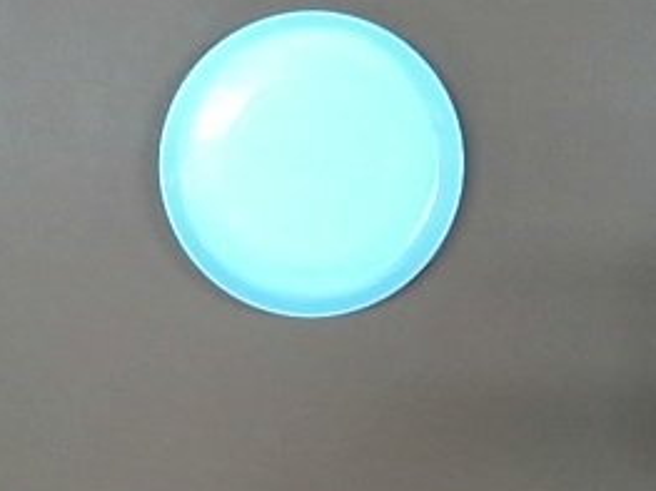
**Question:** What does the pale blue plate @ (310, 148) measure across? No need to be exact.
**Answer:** That'd be about 18 centimetres.

